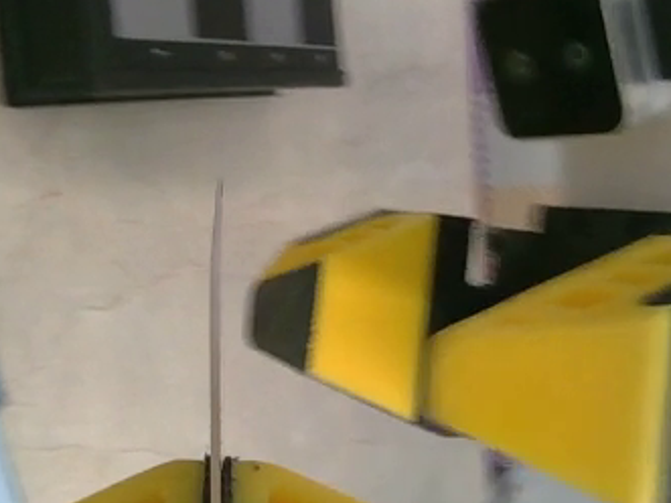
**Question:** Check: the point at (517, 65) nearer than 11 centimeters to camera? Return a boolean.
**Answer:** False

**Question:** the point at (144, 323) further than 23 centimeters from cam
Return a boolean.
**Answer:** True

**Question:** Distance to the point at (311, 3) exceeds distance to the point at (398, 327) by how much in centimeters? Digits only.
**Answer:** 14.4

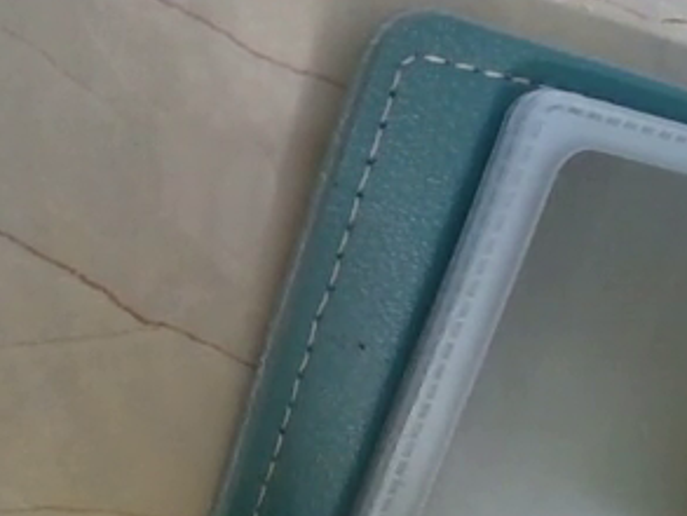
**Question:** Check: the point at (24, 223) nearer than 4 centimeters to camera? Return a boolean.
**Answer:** False

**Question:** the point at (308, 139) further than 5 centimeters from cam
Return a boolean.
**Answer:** True

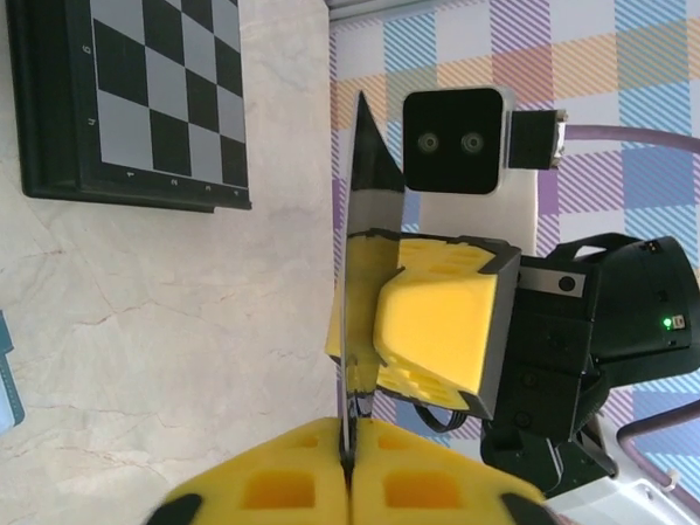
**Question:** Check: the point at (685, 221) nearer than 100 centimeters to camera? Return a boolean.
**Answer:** True

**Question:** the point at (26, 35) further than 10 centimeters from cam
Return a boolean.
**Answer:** True

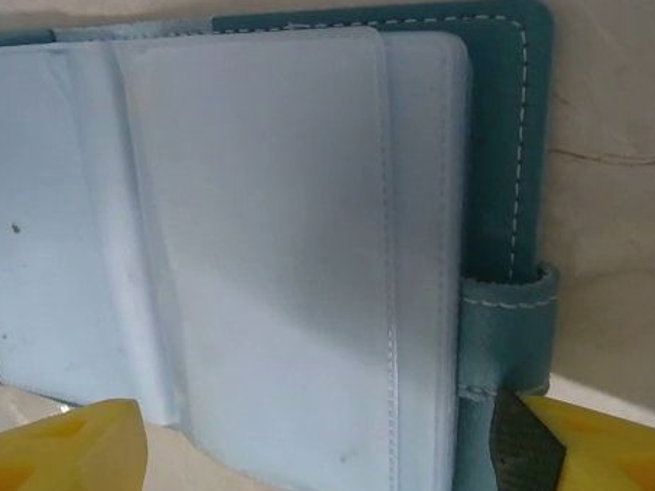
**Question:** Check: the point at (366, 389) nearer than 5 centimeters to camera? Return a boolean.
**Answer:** False

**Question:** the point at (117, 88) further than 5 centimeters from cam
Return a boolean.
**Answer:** True

